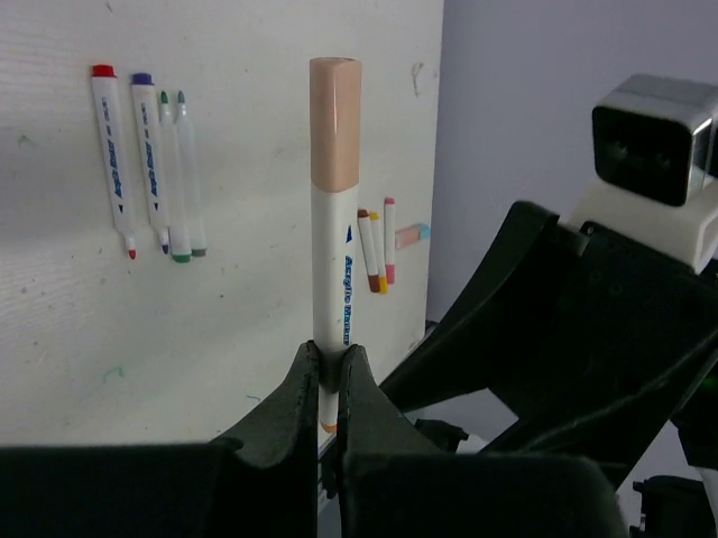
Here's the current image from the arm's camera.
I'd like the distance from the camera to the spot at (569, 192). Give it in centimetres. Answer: 67.1 cm
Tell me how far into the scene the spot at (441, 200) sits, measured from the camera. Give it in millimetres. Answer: 775 mm
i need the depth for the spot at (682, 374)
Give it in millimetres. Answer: 153 mm
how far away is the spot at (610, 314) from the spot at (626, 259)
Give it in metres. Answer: 0.024 m
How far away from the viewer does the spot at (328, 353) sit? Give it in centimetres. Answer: 12.9 cm
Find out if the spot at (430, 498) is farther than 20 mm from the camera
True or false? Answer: True
